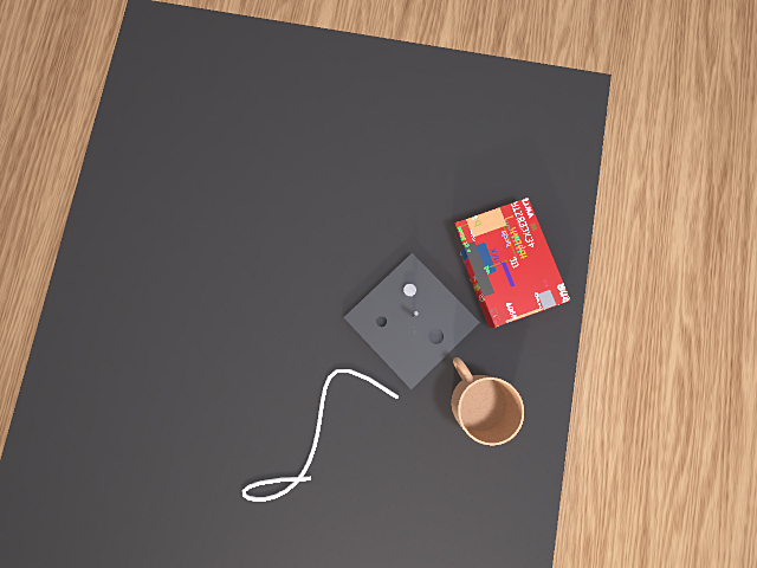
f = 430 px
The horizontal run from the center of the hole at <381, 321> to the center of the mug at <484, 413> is 197 mm.
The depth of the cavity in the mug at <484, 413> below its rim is 68 mm.
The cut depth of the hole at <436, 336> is 7 mm.
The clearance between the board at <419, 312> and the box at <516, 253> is 13 mm.
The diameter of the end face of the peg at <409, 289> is 19 mm.
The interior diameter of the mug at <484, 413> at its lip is 85 mm.
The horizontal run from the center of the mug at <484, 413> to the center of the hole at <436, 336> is 122 mm.
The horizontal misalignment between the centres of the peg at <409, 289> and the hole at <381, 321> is 66 mm.
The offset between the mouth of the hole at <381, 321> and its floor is 11 mm.
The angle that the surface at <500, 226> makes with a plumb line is 90°.
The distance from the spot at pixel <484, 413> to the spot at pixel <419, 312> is 183 mm.
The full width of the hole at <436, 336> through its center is 24 mm.
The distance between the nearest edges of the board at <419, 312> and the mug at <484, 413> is 18 mm.
